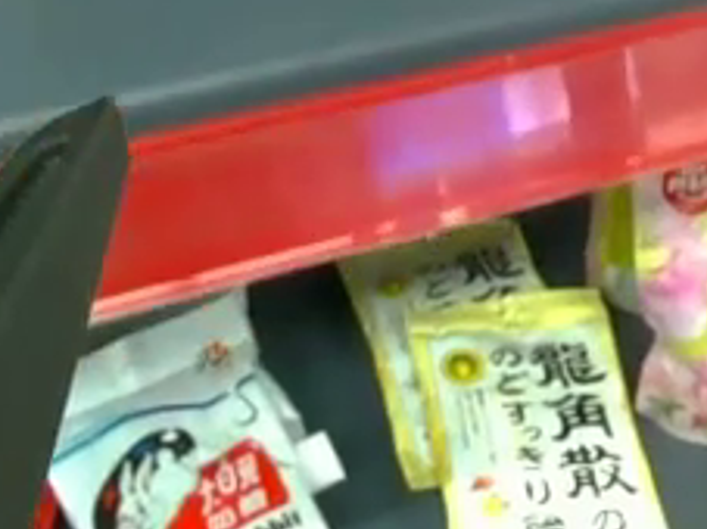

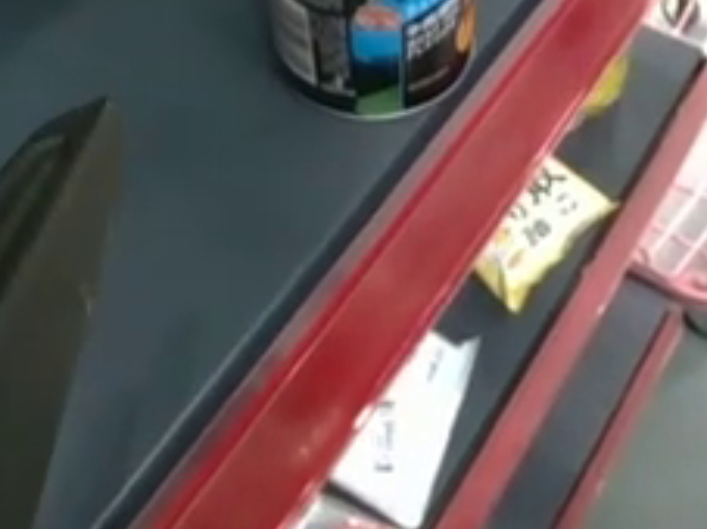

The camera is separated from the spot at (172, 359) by 28.7 centimeters.
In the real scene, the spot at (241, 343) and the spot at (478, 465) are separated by 45.6 centimeters, point to point.
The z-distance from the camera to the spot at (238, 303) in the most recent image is 29.5 centimeters.
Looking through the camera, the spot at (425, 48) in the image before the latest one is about 24.2 centimeters away.
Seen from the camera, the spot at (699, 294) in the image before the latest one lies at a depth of 55.5 centimeters.
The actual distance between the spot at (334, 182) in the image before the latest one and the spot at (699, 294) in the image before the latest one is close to 36.9 centimeters.
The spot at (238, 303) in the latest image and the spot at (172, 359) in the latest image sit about 2.4 centimeters from each other.
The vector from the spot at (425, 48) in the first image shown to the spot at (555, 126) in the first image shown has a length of 3.9 centimeters.
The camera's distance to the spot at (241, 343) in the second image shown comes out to 28.7 centimeters.
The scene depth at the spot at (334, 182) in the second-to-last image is 24.5 centimeters.
